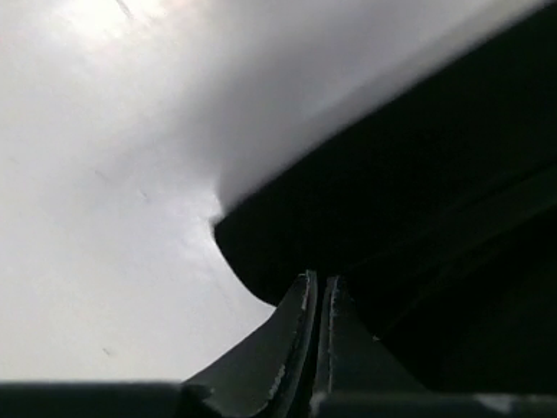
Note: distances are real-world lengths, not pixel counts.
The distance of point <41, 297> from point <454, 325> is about 15.7 cm.
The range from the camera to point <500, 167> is 19.5 cm.
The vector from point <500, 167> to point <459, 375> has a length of 9.3 cm.
